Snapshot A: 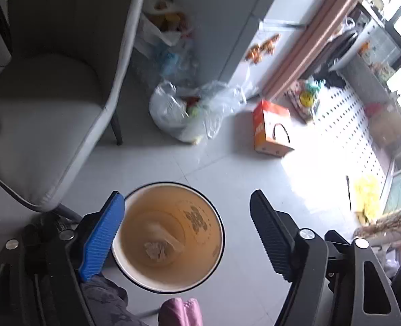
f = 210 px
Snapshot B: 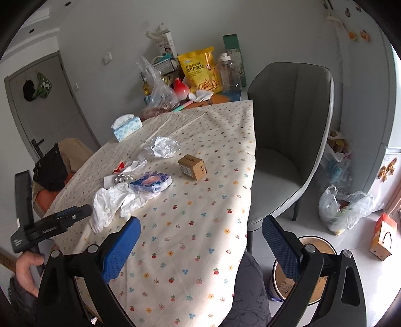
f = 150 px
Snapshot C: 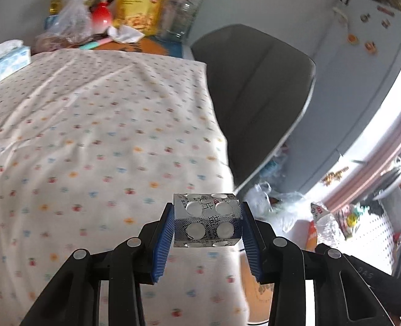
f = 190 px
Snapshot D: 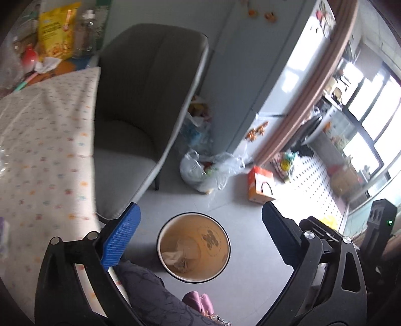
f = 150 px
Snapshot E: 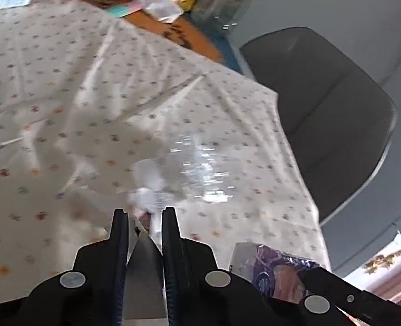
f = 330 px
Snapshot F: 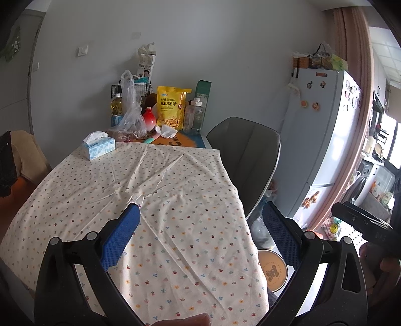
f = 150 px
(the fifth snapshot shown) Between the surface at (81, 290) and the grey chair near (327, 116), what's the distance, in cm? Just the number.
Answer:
83.1
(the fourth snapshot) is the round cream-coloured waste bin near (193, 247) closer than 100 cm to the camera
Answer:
Yes.
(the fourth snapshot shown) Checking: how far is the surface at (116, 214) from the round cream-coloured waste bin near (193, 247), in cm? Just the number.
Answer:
39.7
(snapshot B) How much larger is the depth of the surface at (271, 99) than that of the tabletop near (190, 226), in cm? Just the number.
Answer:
42.6
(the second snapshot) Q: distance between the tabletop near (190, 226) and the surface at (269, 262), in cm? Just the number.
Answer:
77.1
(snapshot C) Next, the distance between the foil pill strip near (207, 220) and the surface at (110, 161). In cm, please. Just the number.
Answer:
13.6
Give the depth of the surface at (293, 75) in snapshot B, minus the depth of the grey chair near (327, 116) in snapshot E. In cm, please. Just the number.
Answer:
-29.8
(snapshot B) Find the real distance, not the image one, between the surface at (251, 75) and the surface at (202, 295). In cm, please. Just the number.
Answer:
108.9
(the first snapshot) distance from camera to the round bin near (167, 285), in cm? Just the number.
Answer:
40.0
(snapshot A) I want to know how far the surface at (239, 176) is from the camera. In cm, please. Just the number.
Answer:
99.5
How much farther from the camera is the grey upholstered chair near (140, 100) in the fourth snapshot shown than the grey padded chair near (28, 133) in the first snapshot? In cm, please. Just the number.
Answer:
22.6
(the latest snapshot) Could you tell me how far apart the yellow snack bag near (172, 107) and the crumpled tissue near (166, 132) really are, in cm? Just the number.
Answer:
15.7
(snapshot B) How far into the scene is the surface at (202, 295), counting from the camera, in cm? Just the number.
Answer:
13.3
